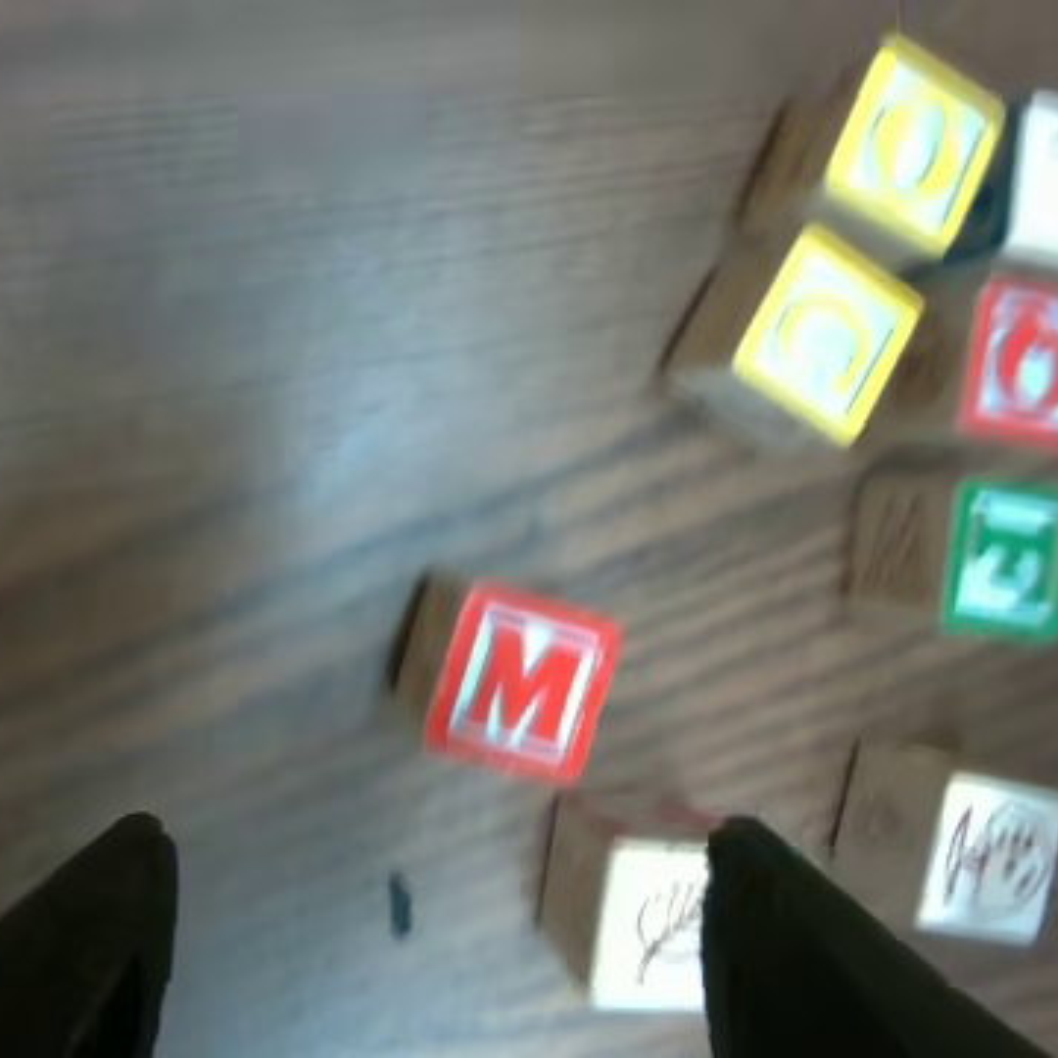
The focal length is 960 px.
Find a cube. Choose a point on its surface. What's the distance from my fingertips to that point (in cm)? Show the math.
Where the fingertips would meet: pixel (419, 869), depth: about 9.5 cm
Cube: pixel (950, 833), depth: about 18.9 cm
Ahead = object depth - fingertip depth = 18.9 - 9.5 = 9.4 cm
Right of the fingertips: about 10.5 cm
Down from the fingertips: about 2.6 cm
Straight-line distance = sqrt(ahead^2 + right^2 + down^2) = sqrt(9.4^2 + 10.5^2 + 2.6^2) = 14.3 cm
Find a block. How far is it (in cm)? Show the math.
Location: (506, 665)
Edges: (478, 763), (531, 591)
Apparent size = sqrt((531 - 478)^2 + (763 - 591)^2) = 180 px
Physical size: about 3.1 cm
Depth = focal length * physical size / apparent size = 960 * 3.1 / 180 = 16.5 cm
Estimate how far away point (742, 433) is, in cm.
20.5
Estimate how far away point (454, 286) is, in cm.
19.3
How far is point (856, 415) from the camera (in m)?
0.179
